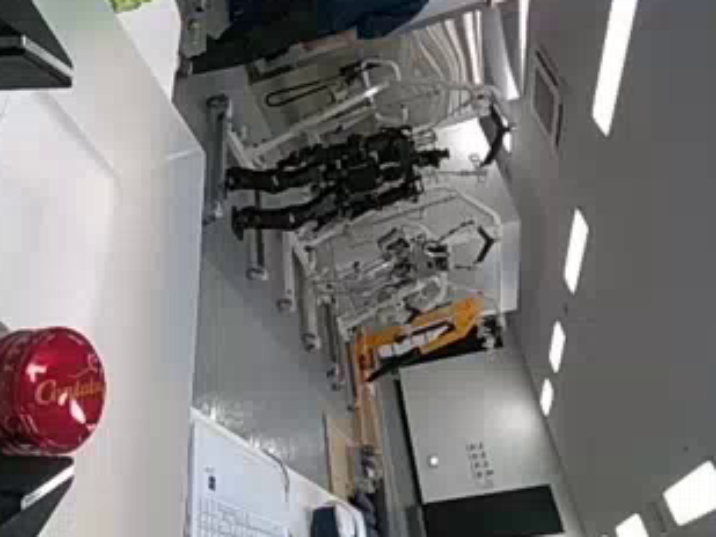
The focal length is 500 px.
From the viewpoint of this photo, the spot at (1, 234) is 0.30 metres away.
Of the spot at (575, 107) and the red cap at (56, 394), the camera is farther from the spot at (575, 107).
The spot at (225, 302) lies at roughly 2.89 metres from the camera.
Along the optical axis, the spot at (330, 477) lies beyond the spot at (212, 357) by 1.43 metres.
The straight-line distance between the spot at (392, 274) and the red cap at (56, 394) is 4.21 metres.
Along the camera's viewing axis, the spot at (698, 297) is 3.50 metres out.
